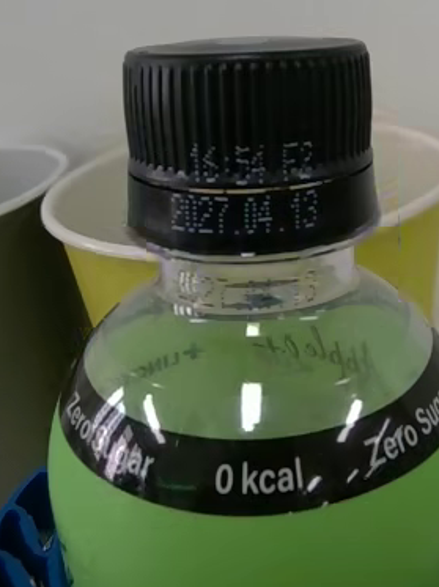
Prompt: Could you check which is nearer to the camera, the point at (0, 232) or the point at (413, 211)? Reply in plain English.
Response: It's the point at (413, 211).

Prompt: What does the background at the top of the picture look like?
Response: It is a plain, light grey surface that looks like a wall.

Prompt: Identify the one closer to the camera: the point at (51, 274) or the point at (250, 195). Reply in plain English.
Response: The nearer one is the point at (250, 195).

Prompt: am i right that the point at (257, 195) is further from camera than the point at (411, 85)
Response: Nope.

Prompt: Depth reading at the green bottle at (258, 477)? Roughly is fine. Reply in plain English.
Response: 81 mm.

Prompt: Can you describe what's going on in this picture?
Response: A clear bottle with bright green contents and a ridged black cap stands upright in the foreground, with a black band around it reading "Zero Sugar" and "0 kcal". Behind it are a yellow container and a darker one, both with pale rims, and something blue peeks in at the lower left.

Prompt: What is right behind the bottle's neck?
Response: a yellow cup-like container

